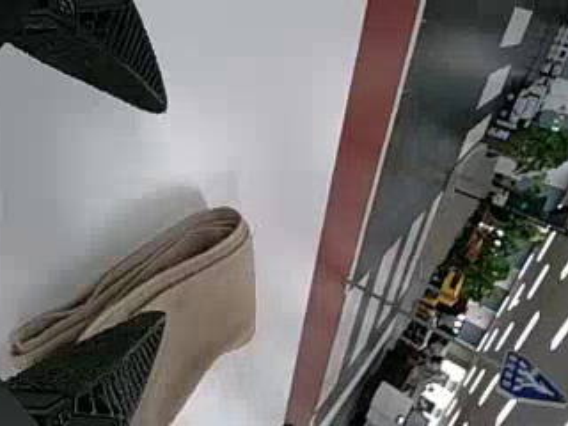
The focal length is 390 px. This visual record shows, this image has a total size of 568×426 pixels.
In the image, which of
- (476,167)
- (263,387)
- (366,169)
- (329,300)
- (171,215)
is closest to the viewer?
(171,215)

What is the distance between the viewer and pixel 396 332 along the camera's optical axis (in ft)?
26.434

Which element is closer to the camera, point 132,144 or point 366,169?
point 132,144

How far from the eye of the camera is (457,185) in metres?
6.782

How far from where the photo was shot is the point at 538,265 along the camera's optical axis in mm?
8854

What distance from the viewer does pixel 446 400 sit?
8306mm

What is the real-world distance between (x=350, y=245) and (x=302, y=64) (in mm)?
3115

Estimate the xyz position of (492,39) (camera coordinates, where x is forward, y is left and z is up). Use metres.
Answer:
(4.698, -2.695, 2.242)

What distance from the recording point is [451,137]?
16.350 ft

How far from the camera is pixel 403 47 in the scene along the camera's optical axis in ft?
8.551

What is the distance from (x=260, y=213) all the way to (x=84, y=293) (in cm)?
20.2

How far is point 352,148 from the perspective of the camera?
262.2 centimetres

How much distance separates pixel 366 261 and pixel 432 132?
1.589 metres

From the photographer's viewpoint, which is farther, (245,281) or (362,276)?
(362,276)

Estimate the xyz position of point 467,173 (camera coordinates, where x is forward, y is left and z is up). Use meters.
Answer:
(7.200, -3.594, 0.781)

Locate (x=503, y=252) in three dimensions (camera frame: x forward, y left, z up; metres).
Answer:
(9.390, -5.647, -1.033)

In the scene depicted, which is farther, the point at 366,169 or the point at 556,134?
the point at 556,134

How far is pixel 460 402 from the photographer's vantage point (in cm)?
813.9

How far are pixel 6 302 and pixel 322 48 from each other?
0.352 metres

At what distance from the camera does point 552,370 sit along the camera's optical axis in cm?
553.1

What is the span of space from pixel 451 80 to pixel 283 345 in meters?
3.974

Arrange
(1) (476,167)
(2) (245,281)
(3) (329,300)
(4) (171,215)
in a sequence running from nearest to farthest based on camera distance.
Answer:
(4) (171,215) → (2) (245,281) → (3) (329,300) → (1) (476,167)

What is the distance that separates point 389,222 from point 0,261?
4074 millimetres
